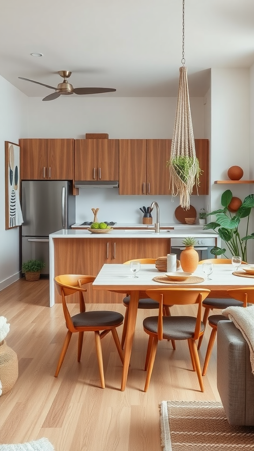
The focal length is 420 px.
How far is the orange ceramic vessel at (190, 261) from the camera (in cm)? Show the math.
Endpoints: (190, 246), (190, 273)
Actual span ≈ 21.0 cm
Apparent span = 273 − 246 = 27 px
Distance = focal length × actual span ÷ apparent span = 420 × 21.0 ÷ 27 = 326.7 cm
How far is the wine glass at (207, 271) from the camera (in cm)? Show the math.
Endpoints: (207, 263), (207, 279)
Actual span ≈ 12.3 cm
Apparent span = 279 − 263 = 16 px
Distance = focal length × actual span ÷ apparent span = 420 × 12.3 ÷ 16 = 322.9 cm
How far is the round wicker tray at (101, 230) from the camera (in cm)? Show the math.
Endpoints: (87, 230), (112, 229)
Actual span ≈ 30.6 cm
Apparent span = √((112 − 87)² + (230 − 229)²) = 25 px
Distance = focal length × actual span ÷ apparent span = 420 × 30.6 ÷ 25 = 514.1 cm
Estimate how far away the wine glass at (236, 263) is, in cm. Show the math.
Endpoints: (236, 256), (236, 270)
Actual span ≈ 11.6 cm
Apparent span = 270 − 256 = 14 px
Distance = focal length × actual span ÷ apparent span = 420 × 11.6 ÷ 14 = 348.0 cm
